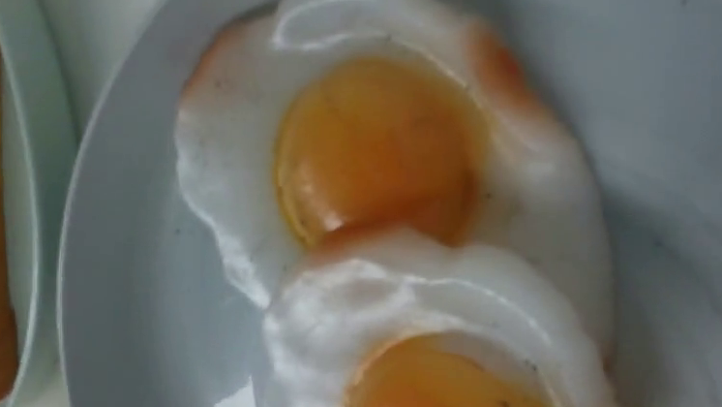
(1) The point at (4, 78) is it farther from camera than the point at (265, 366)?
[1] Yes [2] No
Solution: [1]
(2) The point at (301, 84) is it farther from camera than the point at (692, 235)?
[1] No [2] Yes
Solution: [2]
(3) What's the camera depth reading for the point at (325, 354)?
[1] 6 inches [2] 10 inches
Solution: [1]
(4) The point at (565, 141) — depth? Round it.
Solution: 6 inches
